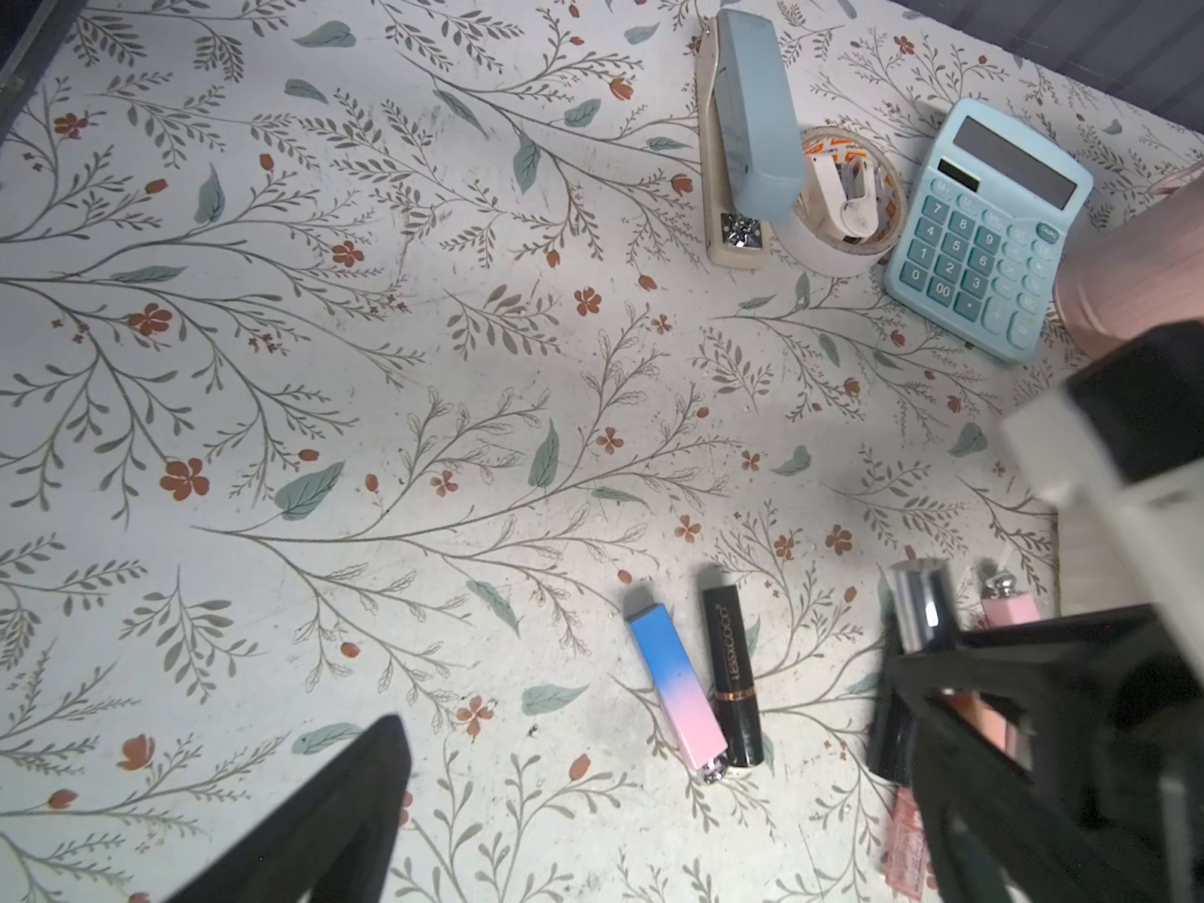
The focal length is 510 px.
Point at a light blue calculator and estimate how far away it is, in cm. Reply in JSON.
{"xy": [998, 186], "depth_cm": 35.9}
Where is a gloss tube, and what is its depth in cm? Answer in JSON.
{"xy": [678, 688], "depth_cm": 23.7}
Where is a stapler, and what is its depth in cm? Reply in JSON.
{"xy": [753, 164], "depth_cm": 26.4}
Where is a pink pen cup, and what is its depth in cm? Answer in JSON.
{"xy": [1199, 258], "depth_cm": 30.3}
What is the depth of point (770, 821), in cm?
25.1
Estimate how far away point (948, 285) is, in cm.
34.2
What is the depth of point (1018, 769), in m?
0.132
